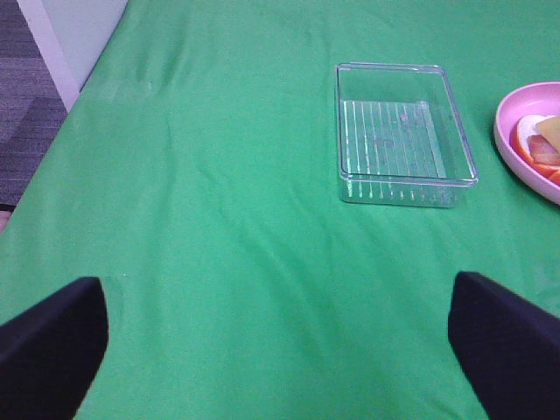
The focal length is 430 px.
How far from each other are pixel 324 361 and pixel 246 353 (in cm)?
6.4

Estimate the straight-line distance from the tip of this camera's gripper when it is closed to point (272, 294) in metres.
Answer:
0.28

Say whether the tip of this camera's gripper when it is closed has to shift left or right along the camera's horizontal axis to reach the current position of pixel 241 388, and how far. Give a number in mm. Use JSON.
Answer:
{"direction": "left", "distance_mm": 28}

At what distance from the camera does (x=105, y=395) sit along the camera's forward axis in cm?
33.5

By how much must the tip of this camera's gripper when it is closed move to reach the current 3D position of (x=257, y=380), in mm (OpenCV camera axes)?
(-16, 118, 223)

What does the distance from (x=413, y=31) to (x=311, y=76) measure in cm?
20.2

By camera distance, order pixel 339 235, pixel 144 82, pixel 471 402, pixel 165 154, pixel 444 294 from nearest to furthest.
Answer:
pixel 471 402 < pixel 444 294 < pixel 339 235 < pixel 165 154 < pixel 144 82

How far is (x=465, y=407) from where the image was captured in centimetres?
33.5

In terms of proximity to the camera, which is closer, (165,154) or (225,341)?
(225,341)

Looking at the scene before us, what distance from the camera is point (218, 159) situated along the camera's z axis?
495 mm

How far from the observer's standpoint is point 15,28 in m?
2.02

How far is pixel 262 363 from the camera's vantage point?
0.35 metres

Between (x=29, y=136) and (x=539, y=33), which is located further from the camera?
(x=29, y=136)

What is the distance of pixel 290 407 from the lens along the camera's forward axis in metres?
0.33

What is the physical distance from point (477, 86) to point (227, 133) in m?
0.35

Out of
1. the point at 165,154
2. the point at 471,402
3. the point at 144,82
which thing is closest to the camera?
the point at 471,402

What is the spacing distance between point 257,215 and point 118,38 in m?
0.39

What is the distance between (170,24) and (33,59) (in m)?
1.51

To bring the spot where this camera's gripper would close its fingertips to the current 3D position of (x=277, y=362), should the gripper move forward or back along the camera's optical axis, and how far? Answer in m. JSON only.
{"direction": "forward", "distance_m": 0.232}

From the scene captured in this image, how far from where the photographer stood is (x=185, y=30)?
66.8 centimetres

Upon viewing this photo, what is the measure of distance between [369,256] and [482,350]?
315 mm

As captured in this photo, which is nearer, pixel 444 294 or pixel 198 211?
pixel 444 294

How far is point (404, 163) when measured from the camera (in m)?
0.50

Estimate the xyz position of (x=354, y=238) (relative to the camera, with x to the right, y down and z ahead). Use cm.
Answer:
(7.6, 4.7, 43.0)

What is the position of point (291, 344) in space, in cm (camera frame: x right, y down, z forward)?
(1.1, 12.8, 36.2)

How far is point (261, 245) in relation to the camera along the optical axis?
0.42 m

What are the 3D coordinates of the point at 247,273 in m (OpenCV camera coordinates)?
(-0.029, 0.077, 0.402)
